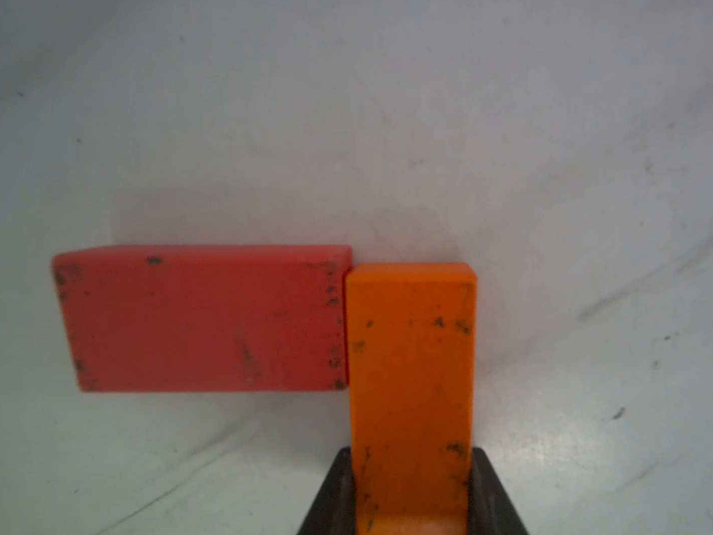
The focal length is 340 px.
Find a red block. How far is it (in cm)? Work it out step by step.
Position in the image: (205, 318)
Edges: (63, 319), (345, 318)
Apparent size = √((345 - 63)² + (319 - 318)²) = 282 px
Actual size ≈ 5.9 cm
Distance from the camera = focal length × actual size / apparent size = 340 × 5.9 / 282 = 7.1 cm
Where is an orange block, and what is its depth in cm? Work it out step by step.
Position in the image: (410, 356)
Edges: (350, 417), (472, 417)
Apparent size = 472 - 350 = 122 px
Actual size ≈ 2.7 cm
Distance from the camera = focal length × actual size / apparent size = 340 × 2.7 / 122 = 7.5 cm
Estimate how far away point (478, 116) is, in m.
0.076
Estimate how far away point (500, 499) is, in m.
0.074
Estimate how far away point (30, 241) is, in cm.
8.1
